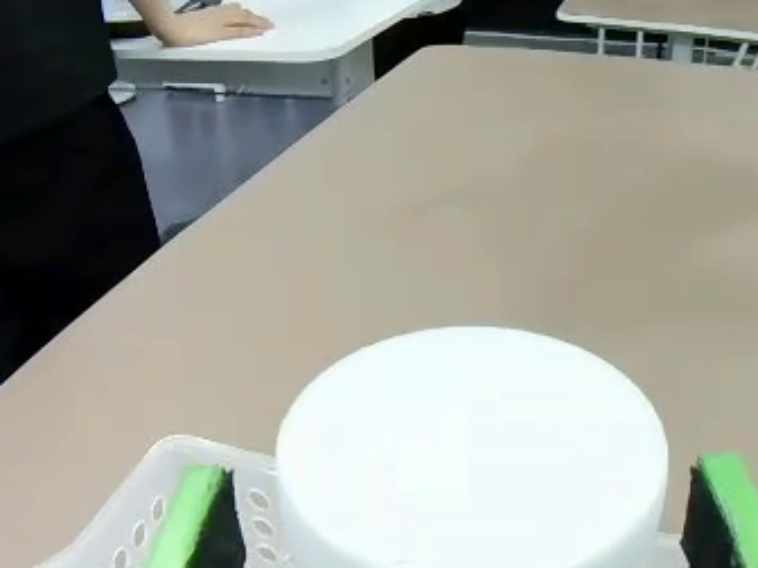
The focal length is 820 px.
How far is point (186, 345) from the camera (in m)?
0.430
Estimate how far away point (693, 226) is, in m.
0.566
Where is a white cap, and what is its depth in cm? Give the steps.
Position in the image: (472, 474)
Edges: (280, 490), (664, 490)
Size in pixels = 664 - 280 = 384 px
Physical size ≈ 5.2 cm
Distance = focal length · physical size / size in pixels = 820 · 5.2 / 384 = 11.1 cm
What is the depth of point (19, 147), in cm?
97.9
